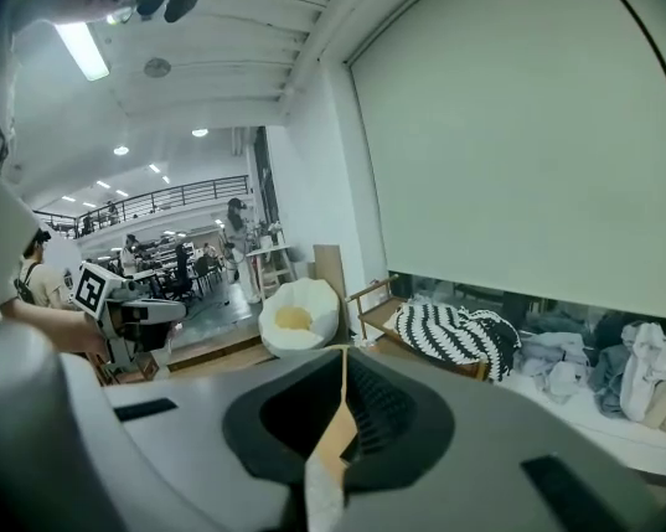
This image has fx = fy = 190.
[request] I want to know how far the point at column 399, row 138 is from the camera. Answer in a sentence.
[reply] The estimated depth of the point at column 399, row 138 from the camera is 1.032 m.
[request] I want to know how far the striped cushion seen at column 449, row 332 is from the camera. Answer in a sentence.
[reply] The estimated depth of the striped cushion seen at column 449, row 332 from the camera is 0.569 m.
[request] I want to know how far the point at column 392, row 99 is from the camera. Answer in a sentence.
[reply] The estimated depth of the point at column 392, row 99 from the camera is 0.963 m.
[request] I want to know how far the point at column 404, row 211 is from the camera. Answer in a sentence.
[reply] The estimated depth of the point at column 404, row 211 from the camera is 1.187 m.
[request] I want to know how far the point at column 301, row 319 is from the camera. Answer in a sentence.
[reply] The estimated depth of the point at column 301, row 319 from the camera is 1.930 m.
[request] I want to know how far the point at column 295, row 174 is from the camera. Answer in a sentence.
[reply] The estimated depth of the point at column 295, row 174 from the camera is 2.241 m.
